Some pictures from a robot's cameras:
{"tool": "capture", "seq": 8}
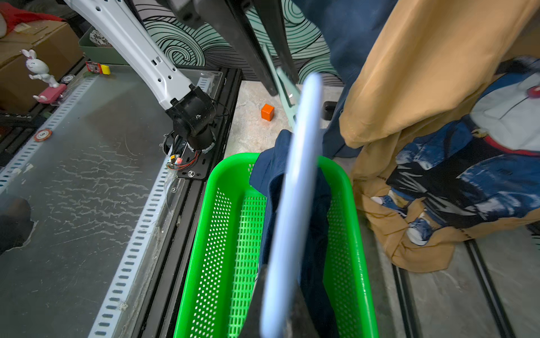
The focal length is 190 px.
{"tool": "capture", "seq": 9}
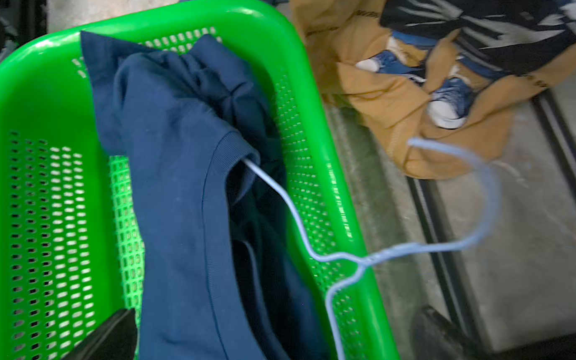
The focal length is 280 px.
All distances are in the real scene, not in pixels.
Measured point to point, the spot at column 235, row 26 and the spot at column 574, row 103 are 39.4 centimeters apart.
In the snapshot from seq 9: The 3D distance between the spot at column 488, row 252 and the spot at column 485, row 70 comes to 17.2 centimeters.
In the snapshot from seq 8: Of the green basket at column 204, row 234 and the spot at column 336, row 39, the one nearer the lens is the spot at column 336, row 39.
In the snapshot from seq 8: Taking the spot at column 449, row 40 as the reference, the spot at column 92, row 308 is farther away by 19.8 centimeters.
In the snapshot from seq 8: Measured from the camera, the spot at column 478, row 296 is 35.4 centimeters away.
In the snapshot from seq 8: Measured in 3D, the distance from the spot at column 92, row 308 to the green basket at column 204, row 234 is 25.0 centimeters.
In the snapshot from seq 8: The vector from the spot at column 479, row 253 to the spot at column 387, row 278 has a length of 20.0 centimeters.
